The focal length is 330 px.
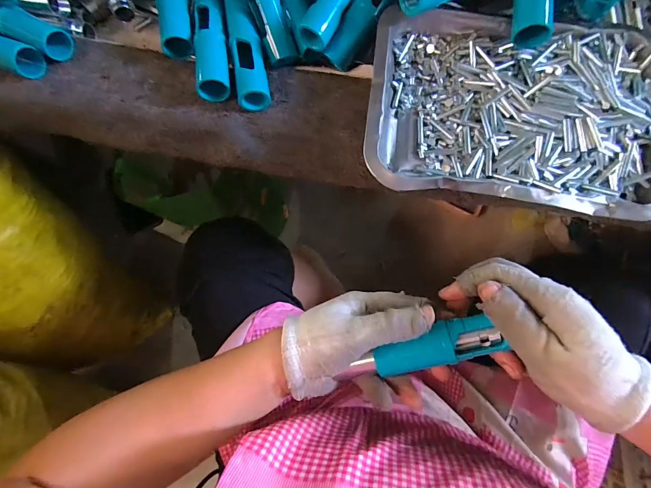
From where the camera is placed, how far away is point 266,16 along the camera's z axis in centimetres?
30.9

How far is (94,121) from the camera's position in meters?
0.342

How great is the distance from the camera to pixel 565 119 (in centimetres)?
27.3

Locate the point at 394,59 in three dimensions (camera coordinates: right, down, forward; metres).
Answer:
(0.066, -0.175, 0.309)

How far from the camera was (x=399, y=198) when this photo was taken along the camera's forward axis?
85.9 centimetres

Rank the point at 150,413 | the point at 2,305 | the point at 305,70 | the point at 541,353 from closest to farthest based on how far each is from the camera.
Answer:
the point at 541,353, the point at 150,413, the point at 305,70, the point at 2,305

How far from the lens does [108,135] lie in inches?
13.72

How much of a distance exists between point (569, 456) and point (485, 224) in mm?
625

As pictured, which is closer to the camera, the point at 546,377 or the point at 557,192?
the point at 546,377

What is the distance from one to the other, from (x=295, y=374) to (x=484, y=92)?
0.285 metres

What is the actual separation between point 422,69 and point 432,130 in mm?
66

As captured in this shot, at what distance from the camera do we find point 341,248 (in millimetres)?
871

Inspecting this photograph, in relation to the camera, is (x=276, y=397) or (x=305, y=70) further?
(x=305, y=70)

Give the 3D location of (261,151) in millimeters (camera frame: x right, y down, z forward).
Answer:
(-63, -93, 333)

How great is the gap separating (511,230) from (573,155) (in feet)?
2.311

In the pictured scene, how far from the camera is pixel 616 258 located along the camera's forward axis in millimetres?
849

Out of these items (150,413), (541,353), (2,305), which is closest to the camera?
(541,353)

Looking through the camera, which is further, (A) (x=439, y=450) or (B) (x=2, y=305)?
(B) (x=2, y=305)

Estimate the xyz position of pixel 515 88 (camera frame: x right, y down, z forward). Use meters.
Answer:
(0.166, -0.137, 0.283)

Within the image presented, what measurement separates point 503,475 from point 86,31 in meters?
0.563

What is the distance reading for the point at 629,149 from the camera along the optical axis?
269mm

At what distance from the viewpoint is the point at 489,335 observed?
0.767ft

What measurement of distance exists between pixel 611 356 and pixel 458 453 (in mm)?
126
